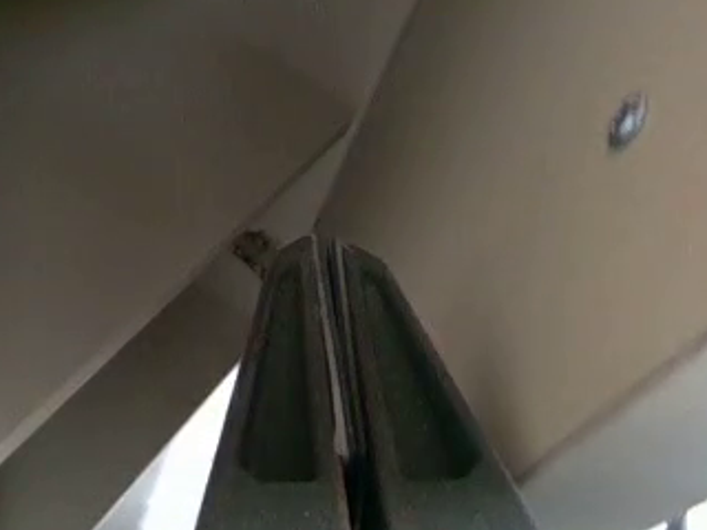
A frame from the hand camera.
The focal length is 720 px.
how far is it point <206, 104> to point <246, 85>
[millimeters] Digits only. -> 41
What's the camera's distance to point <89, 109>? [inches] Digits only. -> 17.5
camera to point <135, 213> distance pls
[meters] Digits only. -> 0.404
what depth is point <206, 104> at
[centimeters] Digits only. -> 48.2
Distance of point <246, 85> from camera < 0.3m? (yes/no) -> no
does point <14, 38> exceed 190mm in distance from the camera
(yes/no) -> yes
